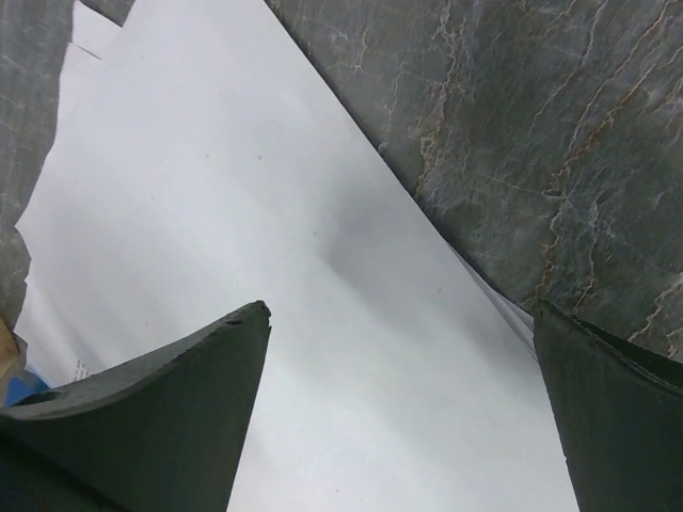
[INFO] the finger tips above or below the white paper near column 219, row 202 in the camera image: below
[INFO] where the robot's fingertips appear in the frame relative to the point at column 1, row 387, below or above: above
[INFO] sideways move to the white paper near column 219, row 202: 80mm left
